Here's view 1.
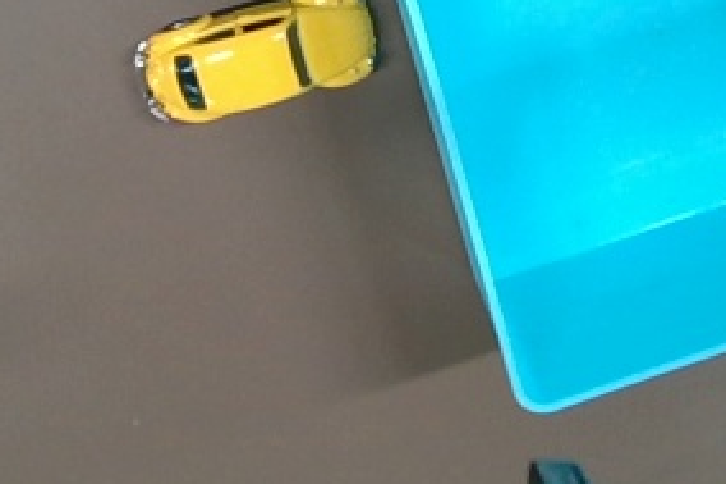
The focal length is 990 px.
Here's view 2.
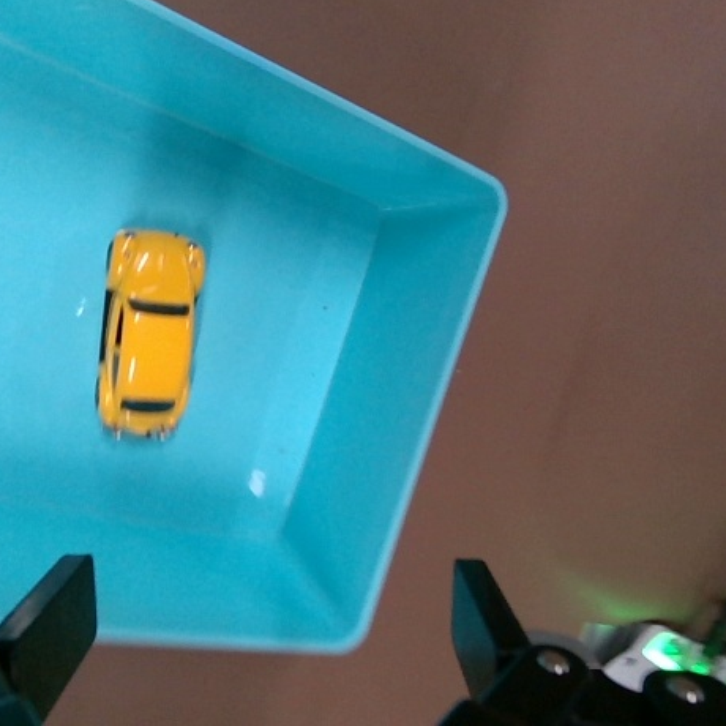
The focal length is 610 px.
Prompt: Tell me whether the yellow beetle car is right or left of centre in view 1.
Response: Left.

